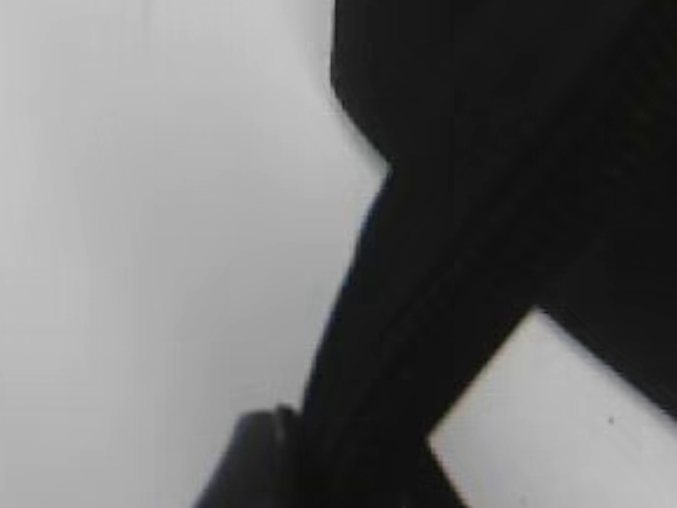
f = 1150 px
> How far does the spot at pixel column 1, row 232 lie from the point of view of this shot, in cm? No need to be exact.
Around 31 cm.
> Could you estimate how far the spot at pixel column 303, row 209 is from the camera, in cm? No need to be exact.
Around 30 cm.
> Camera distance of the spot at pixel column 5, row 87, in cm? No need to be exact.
Around 33 cm.
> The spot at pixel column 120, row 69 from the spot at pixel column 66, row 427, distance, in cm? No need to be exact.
Around 10 cm.
